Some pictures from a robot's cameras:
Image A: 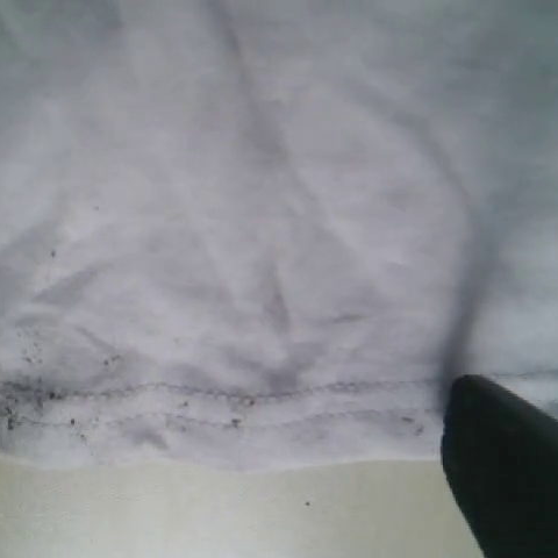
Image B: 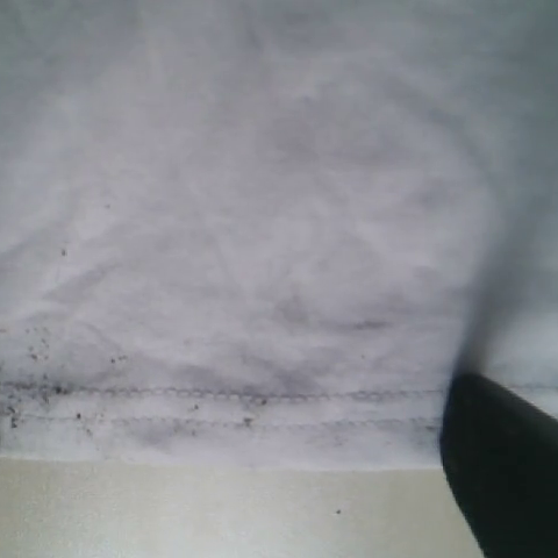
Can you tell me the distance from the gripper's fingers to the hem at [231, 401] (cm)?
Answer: From the fingertips, the distance to the hem at [231, 401] comes to 0.5 cm.
